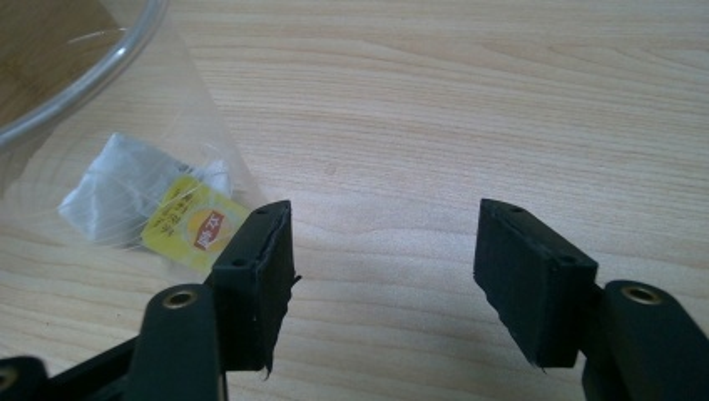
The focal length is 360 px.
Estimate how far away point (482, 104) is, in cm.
16.5
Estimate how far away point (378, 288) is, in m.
0.131
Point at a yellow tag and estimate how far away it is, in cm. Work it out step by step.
Position in the image: (198, 218)
Endpoints: (173, 260), (213, 191)
Apparent size = sqrt((213 - 173)^2 + (260 - 191)^2) = 80 px
True size ≈ 2.8 cm
Depth = focal length * true size / apparent size = 360 * 2.8 / 80 = 12.6 cm
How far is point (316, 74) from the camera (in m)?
0.191
